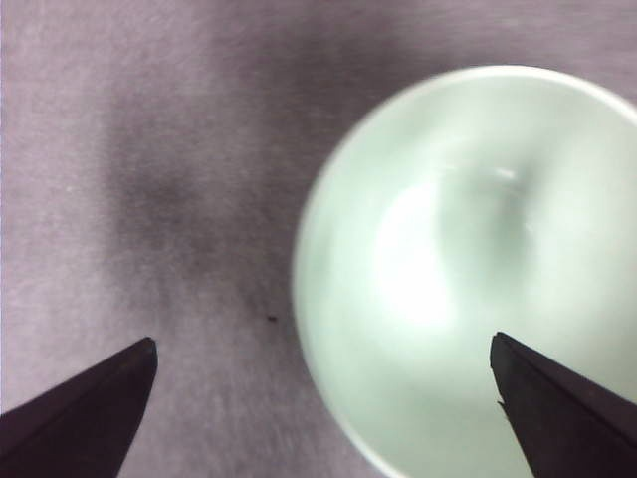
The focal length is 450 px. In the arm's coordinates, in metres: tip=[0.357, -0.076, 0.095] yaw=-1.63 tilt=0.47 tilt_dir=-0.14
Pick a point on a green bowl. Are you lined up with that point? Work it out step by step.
Green bowl: at (470, 214)
Where the gripper would land: (325, 337)
Gap right in the image ≈ 0.065 m
Gap up in the image ≈ 0.048 m
Image right, in the arm's axes = (cos(yaw), sin(yaw)) = (cos(-1.63), sin(-1.63)) = (-0.059, -0.998)
Image up, in the arm's axes = (-sin(yaw), cos(yaw)) = (0.998, -0.059)
Move = gap right × image right + gap up × image up = 0.065 × (-0.059, -0.998) + 0.048 × (0.998, -0.059) = (0.044, -0.068) m
Goal = tip + move = (0.357, -0.076) + (0.044, -0.068) = (0.401, -0.144) m
Distance to move = √(0.044² + (-0.068)²) = 0.081 m
Lined up (within 0.02 m)? 0.081 ≥ 0.02, so no
